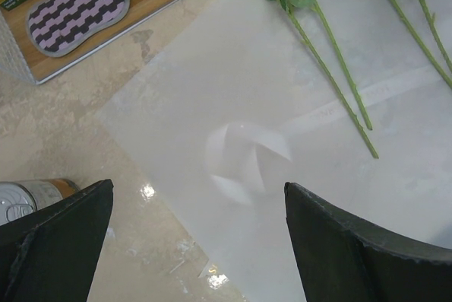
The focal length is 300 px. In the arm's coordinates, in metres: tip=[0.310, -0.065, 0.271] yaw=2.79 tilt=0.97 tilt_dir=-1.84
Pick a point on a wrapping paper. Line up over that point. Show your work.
Wrapping paper: at (233, 115)
Going straight down, the gripper lands at: (226, 180)
Gap right in the image ≈ 0.010 m
Gap up in the image ≈ 0.088 m
Image right, in the arm's axes = (cos(yaw), sin(yaw)) = (cos(2.79), sin(2.79)) = (-0.939, 0.344)
Image up, in the arm's axes = (-sin(yaw), cos(yaw)) = (-0.344, -0.939)
Move = gap right × image right + gap up × image up = 0.010 × (-0.939, 0.344) + 0.088 × (-0.344, -0.939) = (-0.040, -0.079) m
Target = tip + move = (0.310, -0.065) + (-0.040, -0.079) = (0.270, -0.144) m
Distance to move = √((-0.040)² + (-0.079)²) = 0.089 m
Lined up to begin with (within 0.02 m)? 0.089 ≥ 0.02, so no
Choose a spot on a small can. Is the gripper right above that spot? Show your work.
Small can: at (1, 202)
Going straight down, the gripper lands at: (226, 180)
Gap right in the image ≈ -0.233 m
Gap up in the image ≈ -0.024 m
Image right, in the arm's axes = (cos(yaw), sin(yaw)) = (cos(2.79), sin(2.79)) = (-0.939, 0.344)
Image up, in the arm's axes = (-sin(yaw), cos(yaw)) = (-0.344, -0.939)
Move = gap right × image right + gap up × image up = -0.233 × (-0.939, 0.344) + (-0.024) × (-0.344, -0.939) = (0.227, -0.058) m
Target = tip + move = (0.310, -0.065) + (0.227, -0.058) = (0.537, -0.123) m
Distance to move = √(0.227² + (-0.058)²) = 0.234 m
Lined up (within 0.02 m)? 0.234 ≥ 0.02, so no
